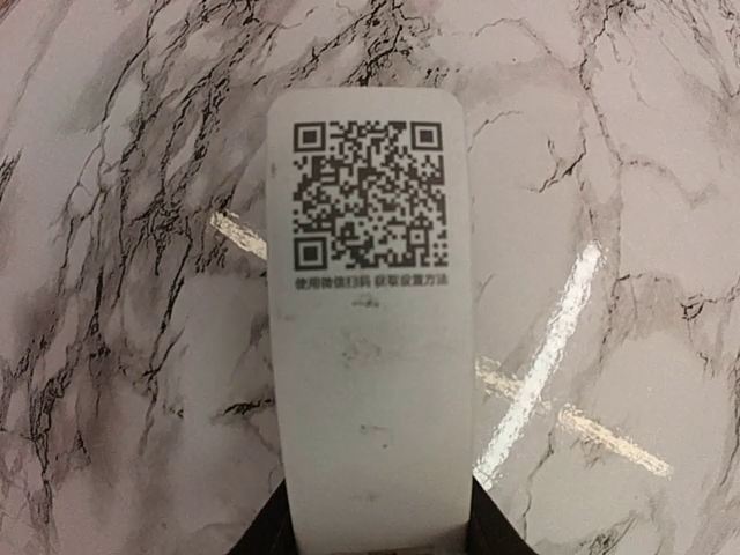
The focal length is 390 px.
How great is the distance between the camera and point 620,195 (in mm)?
111

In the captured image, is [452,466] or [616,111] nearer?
[452,466]

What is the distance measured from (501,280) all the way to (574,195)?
38 millimetres

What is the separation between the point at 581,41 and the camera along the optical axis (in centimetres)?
11.6

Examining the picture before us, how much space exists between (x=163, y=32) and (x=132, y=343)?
4.44 inches

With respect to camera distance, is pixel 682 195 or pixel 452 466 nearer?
pixel 452 466

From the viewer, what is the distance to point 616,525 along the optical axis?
0.10 m

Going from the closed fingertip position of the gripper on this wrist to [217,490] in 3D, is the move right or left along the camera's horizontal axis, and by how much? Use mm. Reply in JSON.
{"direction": "left", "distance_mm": 48}

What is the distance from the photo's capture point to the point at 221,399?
0.331 feet

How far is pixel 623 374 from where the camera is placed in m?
0.11

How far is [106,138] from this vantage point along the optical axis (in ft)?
0.35

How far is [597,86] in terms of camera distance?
4.50 inches

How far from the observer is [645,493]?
102 millimetres

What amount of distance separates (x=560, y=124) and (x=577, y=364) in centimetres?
7.7

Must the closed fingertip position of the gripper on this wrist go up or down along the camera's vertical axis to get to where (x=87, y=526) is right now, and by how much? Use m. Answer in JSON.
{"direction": "down", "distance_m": 0.033}

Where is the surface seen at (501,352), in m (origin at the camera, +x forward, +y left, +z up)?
(0.105, -0.035, -0.019)

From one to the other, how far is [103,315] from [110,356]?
0.043 feet

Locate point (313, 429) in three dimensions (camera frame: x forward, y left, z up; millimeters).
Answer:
(59, 10, -23)

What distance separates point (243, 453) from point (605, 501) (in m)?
0.12

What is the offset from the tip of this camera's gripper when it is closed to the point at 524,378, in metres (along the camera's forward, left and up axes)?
(0.011, -0.041, 0.026)

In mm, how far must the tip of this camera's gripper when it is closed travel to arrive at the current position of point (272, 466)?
32

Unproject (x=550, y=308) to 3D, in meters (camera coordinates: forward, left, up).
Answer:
(0.106, -0.051, -0.007)

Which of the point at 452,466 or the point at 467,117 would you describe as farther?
the point at 467,117

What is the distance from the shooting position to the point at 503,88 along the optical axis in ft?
0.37

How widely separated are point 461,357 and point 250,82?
0.345 feet
